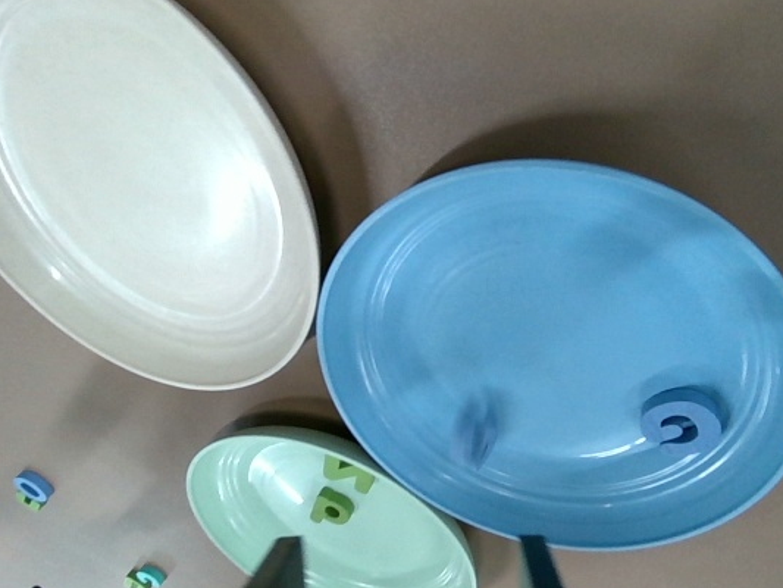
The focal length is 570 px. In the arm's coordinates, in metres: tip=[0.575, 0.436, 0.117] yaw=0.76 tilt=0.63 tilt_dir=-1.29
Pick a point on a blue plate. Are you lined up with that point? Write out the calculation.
Blue plate: at (511, 310)
Going straight down, the gripper lands at: (502, 340)
Error right in the picture ≈ 0.002 m
Error up in the picture ≈ 0.016 m
Picture right, in the arm's axes = (cos(yaw), sin(yaw)) = (cos(0.76), sin(0.76)) = (0.725, 0.689)
Picture up, in the arm's axes = (-sin(yaw), cos(yaw)) = (-0.689, 0.725)
Move = error right · picture right + error up · picture up = 0.002 · (0.725, 0.689) + 0.016 · (-0.689, 0.725) = (-0.010, 0.013) m
New position = tip + move = (0.575, 0.436) + (-0.010, 0.013) = (0.565, 0.449) m
Distance to move = √((-0.010)² + 0.013²) = 0.016 m
Lined up (within 0.02 m)? 0.016 < 0.02, so yes
